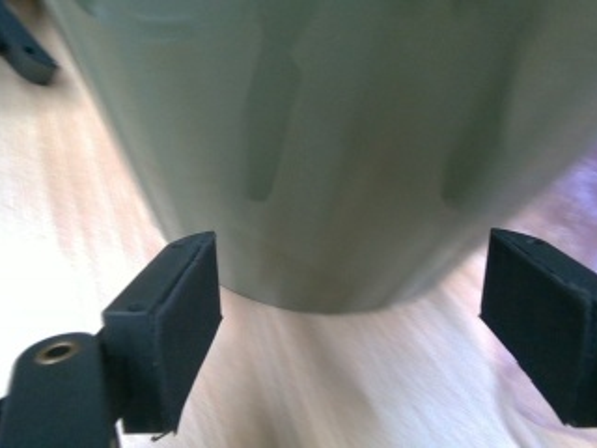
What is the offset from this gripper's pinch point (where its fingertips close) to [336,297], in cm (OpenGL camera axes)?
(-0.1, -1.8, -2.6)

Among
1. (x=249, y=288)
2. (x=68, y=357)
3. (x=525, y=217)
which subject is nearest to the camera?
(x=68, y=357)

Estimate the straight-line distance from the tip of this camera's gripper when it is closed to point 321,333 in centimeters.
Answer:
4.6

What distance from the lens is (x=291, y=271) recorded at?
0.127 metres

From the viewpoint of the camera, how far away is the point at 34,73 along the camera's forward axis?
19.2 centimetres

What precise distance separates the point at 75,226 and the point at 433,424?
14.6cm

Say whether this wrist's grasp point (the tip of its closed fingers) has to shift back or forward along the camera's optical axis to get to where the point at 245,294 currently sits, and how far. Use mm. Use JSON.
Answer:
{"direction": "forward", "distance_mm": 35}

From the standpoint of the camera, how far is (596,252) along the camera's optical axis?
0.593 feet

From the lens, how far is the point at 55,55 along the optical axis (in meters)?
0.215

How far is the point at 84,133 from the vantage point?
186 mm

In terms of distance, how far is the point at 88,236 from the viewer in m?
0.156

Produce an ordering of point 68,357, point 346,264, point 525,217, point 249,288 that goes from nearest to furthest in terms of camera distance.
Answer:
point 68,357
point 346,264
point 249,288
point 525,217

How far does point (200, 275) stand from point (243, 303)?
66 mm

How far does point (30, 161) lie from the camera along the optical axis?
0.568ft

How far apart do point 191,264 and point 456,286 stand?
11.8cm

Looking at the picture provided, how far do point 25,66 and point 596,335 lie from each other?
0.754 ft

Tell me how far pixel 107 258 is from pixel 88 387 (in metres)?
0.106

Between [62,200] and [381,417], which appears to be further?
[62,200]

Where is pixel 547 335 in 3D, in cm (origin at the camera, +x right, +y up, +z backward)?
(4.6, -2.1, -7.3)

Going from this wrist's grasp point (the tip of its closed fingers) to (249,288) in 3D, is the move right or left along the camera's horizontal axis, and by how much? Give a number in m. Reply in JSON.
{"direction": "left", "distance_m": 0.031}

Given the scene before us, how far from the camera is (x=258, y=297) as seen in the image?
145 mm

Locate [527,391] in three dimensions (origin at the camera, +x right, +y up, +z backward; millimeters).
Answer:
(81, -59, -140)

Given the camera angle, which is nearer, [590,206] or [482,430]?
[482,430]

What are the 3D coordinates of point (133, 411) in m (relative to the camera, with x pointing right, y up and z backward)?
(-0.026, -0.030, -0.066)

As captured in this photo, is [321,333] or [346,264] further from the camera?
[321,333]

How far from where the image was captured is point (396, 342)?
5.70 inches
